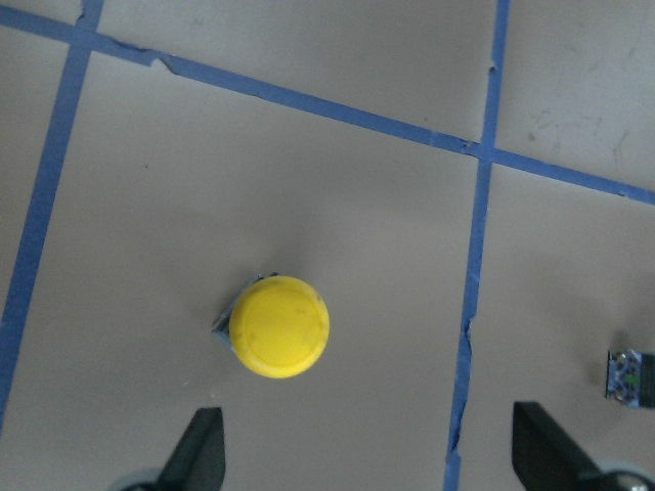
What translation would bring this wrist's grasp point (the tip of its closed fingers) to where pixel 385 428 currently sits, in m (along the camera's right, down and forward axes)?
(0.019, 0.044, 0.105)

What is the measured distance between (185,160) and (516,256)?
0.680 feet

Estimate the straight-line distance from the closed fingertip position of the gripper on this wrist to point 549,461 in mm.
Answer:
59

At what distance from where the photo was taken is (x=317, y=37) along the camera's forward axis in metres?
0.279

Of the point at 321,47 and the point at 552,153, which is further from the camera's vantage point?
the point at 552,153

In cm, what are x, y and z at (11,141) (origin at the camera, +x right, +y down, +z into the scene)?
(-15.3, -5.0, 22.7)

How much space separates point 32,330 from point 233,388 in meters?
0.099

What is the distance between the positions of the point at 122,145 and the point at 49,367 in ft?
0.370

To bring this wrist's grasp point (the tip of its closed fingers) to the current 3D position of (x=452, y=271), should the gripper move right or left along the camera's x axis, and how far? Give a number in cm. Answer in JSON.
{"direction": "right", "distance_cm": 6.3}

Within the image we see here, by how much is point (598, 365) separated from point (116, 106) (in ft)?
1.078

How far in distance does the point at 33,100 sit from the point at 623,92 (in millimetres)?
378

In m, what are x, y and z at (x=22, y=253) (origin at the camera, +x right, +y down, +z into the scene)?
(-0.145, 0.004, 0.224)

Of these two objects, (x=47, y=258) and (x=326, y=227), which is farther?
(x=326, y=227)

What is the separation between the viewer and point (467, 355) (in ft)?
0.934

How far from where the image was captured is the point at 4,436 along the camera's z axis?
21.4cm

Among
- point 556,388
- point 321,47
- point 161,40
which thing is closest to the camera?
point 161,40

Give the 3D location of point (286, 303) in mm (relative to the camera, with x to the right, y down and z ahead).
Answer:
(-17, 22, 181)

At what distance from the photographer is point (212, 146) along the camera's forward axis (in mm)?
255

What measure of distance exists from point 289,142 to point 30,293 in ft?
0.490

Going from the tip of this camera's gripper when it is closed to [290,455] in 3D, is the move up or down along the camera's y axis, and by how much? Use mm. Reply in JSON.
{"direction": "down", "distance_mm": 52}

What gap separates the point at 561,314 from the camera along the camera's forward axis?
0.307m

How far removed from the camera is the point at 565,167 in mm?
321

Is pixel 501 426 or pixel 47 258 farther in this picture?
pixel 501 426

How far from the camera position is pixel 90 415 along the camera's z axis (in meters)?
0.225

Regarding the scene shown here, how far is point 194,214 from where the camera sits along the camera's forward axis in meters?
0.248

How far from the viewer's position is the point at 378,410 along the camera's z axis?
0.265 meters

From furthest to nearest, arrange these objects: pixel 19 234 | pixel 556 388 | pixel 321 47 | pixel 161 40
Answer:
pixel 556 388, pixel 321 47, pixel 161 40, pixel 19 234
